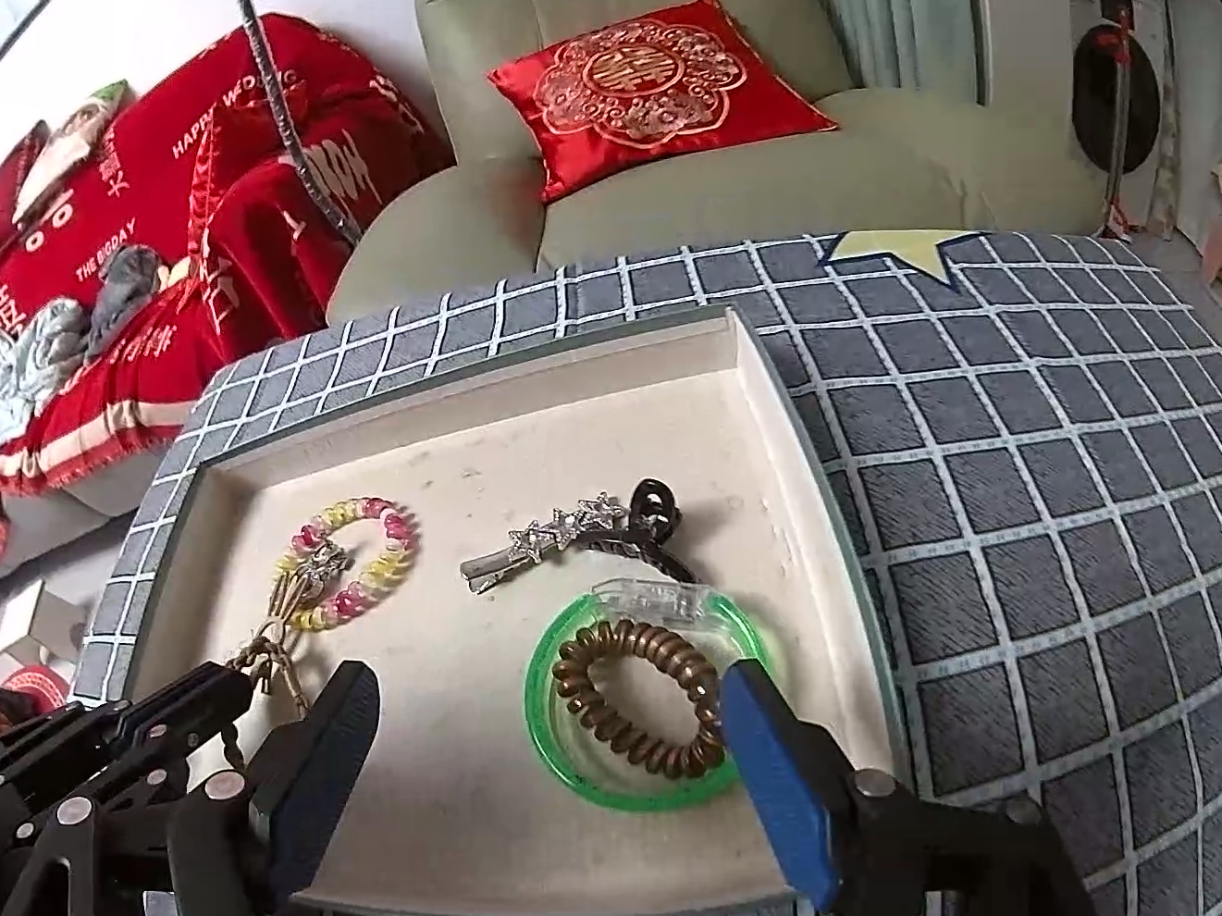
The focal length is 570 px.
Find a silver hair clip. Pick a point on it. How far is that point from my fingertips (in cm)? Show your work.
Where the fingertips would meet: at (551, 680), depth ≈ 12.9 cm
Silver hair clip: at (600, 512), depth ≈ 20.8 cm
Ahead = object depth - fingertip depth = 20.8 - 12.9 = 7.9 cm
Right of the fingertips ≈ 1.9 cm
Down from the fingertips ≈ -4.1 cm
Distance = sqrt(ahead^2 + right^2 + down^2) = sqrt(7.9^2 + 1.9^2 + (-4.1)^2) = 9.1 cm
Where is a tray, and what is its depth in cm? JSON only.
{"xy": [457, 824], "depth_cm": 16.4}
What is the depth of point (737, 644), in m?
0.167
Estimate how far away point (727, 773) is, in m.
0.140
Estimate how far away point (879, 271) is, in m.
0.255
